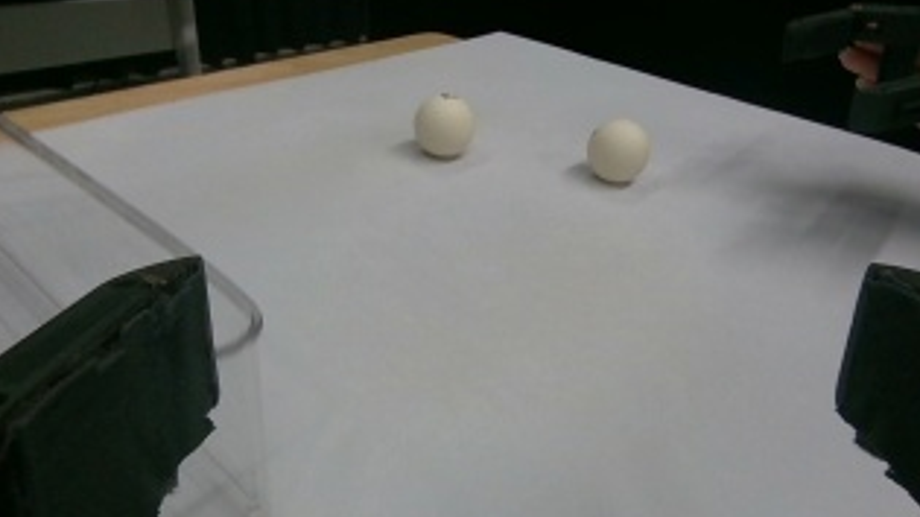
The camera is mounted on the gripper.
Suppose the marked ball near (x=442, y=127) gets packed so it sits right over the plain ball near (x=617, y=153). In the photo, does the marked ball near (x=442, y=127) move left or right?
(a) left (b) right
b

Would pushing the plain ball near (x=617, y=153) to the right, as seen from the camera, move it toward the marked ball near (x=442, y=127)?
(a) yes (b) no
b

